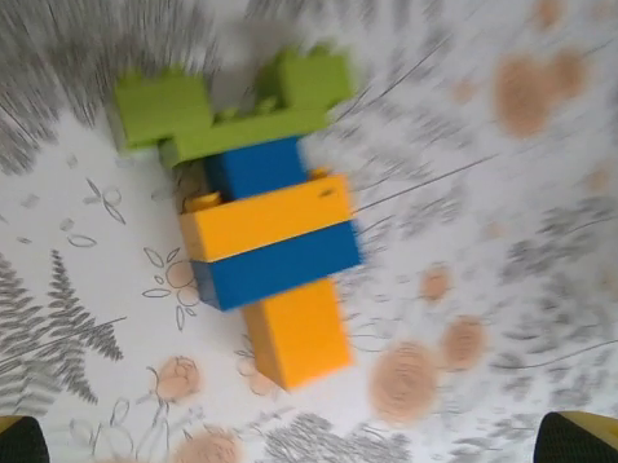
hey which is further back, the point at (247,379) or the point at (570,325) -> Of the point at (247,379) and the point at (570,325), the one farther from the camera is the point at (570,325).
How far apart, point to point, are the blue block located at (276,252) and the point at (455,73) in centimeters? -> Measured point to point, the blue block located at (276,252) and the point at (455,73) are 15.1cm apart.
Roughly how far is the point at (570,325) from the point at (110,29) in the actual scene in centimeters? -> A string stretched from the point at (570,325) to the point at (110,29) would measure 29.7cm.
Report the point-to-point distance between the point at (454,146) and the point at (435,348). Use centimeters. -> Measured in 3D, the distance from the point at (454,146) to the point at (435,348) is 10.7cm.
